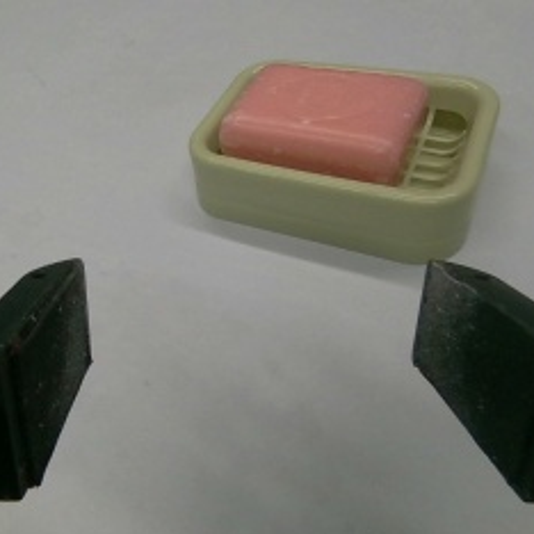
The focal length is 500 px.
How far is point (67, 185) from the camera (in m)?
0.275
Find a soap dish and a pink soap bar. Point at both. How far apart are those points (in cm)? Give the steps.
Soap dish: pixel (402, 222), depth ~ 18.7 cm
Pink soap bar: pixel (318, 119), depth ~ 19.9 cm
Offset in the image plane ~ 5.2 cm
Depth offset = 19.9 - 18.7 = 1.2 cm
Total distance = sqrt(offset in the image plane**2 + depth offset**2) = sqrt(5.2**2 + 1.2**2) = 5.3 cm
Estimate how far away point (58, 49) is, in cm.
38.2
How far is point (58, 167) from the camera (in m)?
0.286
